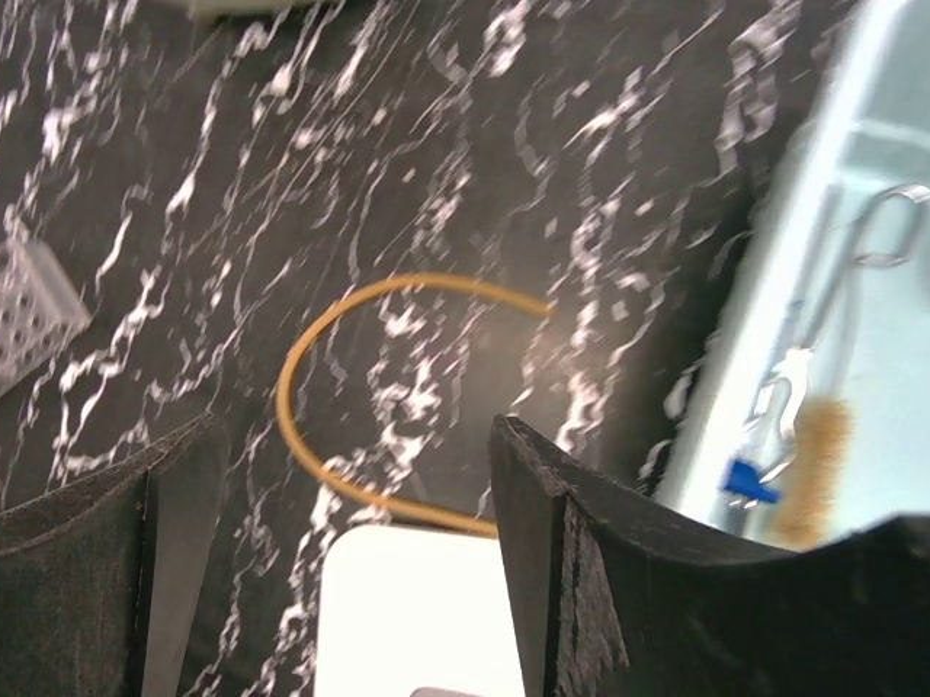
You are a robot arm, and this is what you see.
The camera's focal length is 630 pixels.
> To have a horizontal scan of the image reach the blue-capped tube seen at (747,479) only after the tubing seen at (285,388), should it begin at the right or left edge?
Left
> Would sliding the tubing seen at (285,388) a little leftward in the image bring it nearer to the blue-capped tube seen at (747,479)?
No
